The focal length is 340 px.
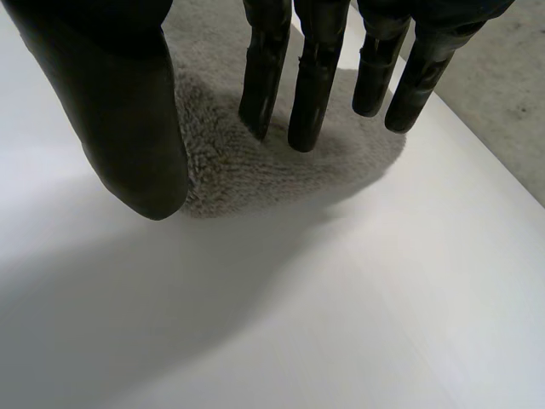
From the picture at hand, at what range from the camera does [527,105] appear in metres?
0.555

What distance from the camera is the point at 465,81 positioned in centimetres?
60.9

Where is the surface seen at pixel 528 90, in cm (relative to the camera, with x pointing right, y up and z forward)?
(42.9, 18.4, 55.1)

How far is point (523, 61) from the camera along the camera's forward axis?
1.799ft

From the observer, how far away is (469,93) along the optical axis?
0.608 meters

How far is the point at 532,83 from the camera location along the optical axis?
0.546 m

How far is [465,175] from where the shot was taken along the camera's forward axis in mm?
432

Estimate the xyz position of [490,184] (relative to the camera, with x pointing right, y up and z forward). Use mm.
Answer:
(313, 24, 470)

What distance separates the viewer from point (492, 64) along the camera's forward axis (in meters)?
0.576

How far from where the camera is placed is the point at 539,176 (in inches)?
22.16

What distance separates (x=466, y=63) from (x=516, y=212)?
0.304 metres

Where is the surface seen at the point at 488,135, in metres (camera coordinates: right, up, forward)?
(0.396, 0.119, 0.601)

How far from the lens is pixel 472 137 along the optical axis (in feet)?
1.914
